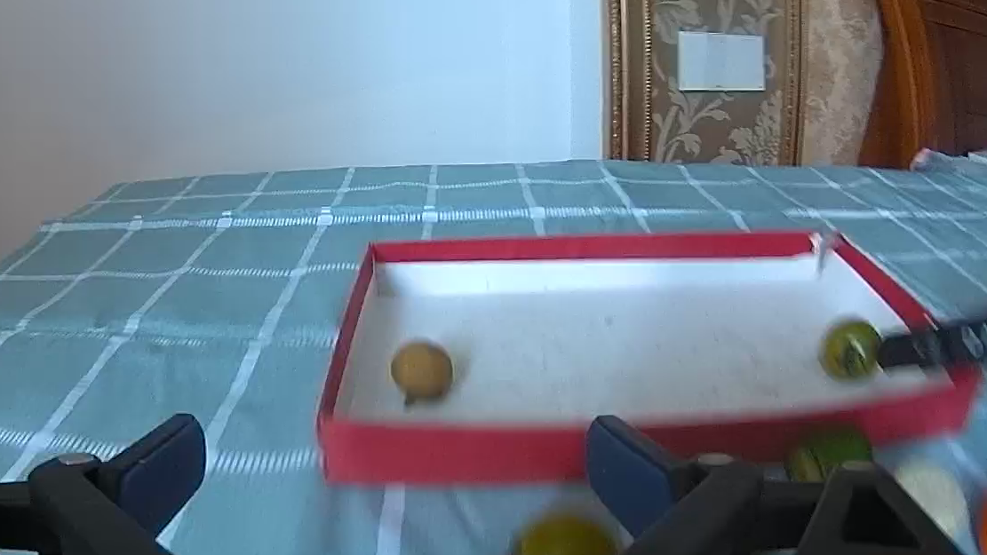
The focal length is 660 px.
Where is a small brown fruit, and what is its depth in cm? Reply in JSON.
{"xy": [420, 372], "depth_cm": 29.8}
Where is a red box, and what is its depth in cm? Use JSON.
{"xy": [442, 461], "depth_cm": 24.9}
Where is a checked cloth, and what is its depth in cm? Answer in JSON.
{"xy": [131, 341], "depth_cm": 38.1}
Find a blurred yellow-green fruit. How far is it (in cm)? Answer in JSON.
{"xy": [562, 554], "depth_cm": 18.4}
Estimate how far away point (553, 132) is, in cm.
98.7
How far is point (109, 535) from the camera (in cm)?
7.3
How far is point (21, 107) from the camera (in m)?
0.818
